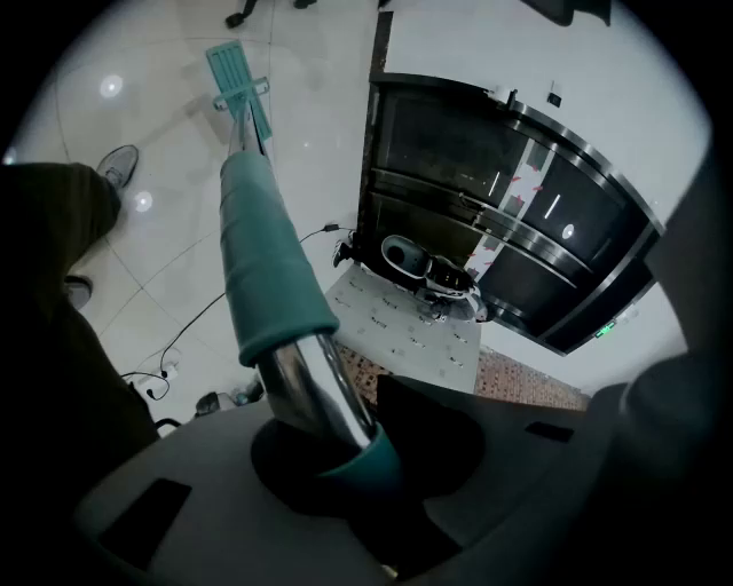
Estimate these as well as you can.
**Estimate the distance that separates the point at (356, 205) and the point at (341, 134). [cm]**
70 cm

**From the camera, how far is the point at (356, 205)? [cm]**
155 cm

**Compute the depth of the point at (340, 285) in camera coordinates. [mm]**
1863 mm

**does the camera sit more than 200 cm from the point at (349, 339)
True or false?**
False

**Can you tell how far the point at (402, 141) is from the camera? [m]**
1.14 m

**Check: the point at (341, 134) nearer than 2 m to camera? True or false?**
True

